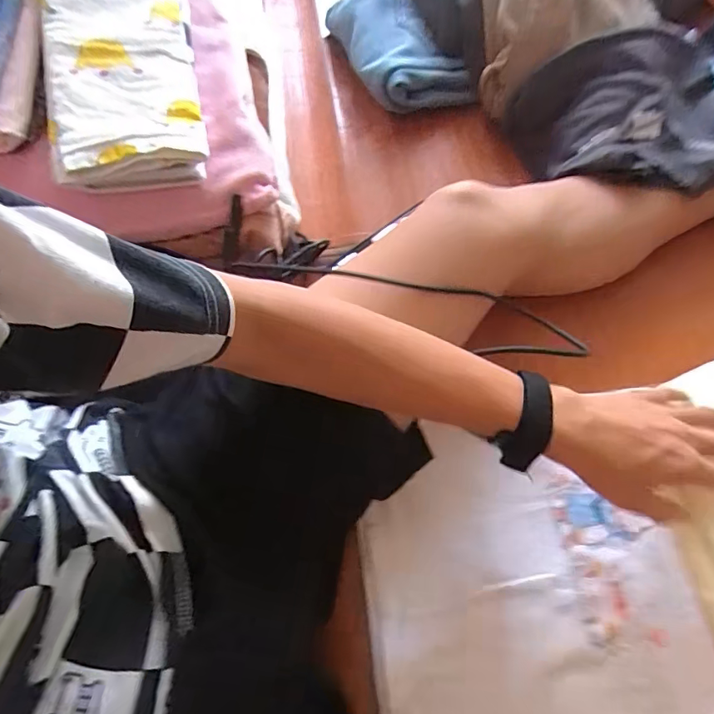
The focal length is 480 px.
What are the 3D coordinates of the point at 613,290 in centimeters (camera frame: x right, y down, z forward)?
(32.1, -8.4, 58.0)

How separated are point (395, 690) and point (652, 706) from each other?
0.21 metres

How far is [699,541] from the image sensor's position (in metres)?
0.45

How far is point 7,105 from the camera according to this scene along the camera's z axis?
1.455 ft

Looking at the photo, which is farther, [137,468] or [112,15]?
[112,15]

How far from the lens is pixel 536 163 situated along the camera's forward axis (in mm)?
622

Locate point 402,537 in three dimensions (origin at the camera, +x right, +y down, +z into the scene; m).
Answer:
(0.044, 0.167, 0.466)

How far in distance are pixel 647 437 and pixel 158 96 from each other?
0.52m

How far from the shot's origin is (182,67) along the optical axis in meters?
0.48

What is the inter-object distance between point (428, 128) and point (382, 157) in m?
0.07

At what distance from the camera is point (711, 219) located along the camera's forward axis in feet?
1.89

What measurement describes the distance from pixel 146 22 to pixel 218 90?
92mm

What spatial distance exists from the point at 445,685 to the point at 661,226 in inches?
20.69

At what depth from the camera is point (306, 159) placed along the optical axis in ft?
2.15

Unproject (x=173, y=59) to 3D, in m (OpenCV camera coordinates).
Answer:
(-0.185, -0.302, 0.476)

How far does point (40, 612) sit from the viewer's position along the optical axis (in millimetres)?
304

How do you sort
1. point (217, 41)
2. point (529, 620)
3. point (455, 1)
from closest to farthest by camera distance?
point (529, 620), point (217, 41), point (455, 1)

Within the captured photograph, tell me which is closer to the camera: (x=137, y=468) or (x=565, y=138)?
(x=137, y=468)

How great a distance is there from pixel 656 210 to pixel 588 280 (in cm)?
11.8

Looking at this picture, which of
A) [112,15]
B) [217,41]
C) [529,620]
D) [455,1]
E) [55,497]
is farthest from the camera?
[455,1]

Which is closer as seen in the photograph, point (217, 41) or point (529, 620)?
point (529, 620)

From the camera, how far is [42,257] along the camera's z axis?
0.22 meters

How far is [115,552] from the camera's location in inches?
16.71
